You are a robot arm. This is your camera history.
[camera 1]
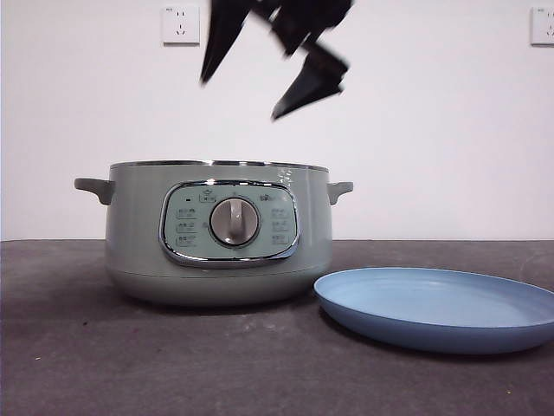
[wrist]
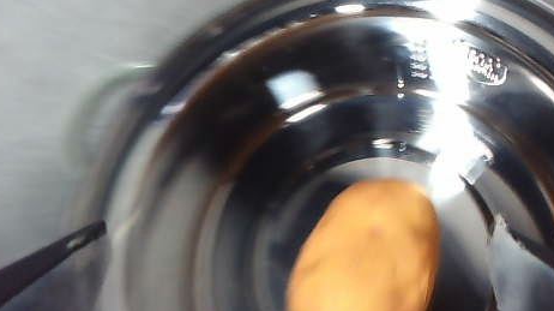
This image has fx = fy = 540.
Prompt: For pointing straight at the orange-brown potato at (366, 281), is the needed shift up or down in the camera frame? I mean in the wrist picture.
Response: The gripper, to aim squarely at the orange-brown potato at (366, 281), must move in the image down.

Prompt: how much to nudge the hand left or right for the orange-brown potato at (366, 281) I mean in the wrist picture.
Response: Measured left/right from the fingertips, the orange-brown potato at (366, 281) sits 2.8cm right.

